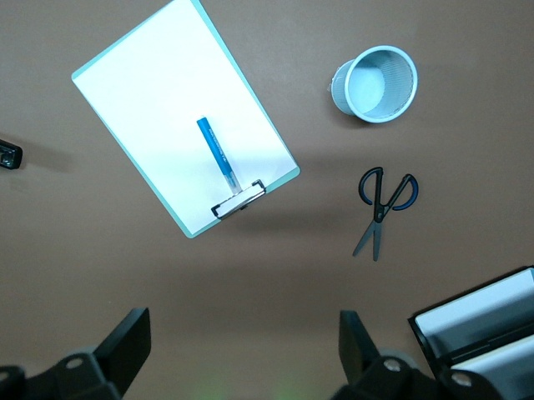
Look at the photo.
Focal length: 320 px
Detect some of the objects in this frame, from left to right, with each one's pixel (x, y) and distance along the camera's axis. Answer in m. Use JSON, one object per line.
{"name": "small black object", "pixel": [11, 155], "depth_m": 0.500}
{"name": "clipboard with white paper", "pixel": [151, 87], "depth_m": 0.484}
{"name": "blue marker", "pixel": [204, 124], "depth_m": 0.487}
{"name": "light blue mesh cup", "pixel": [377, 86], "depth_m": 0.480}
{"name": "black scissors", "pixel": [380, 210], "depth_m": 0.536}

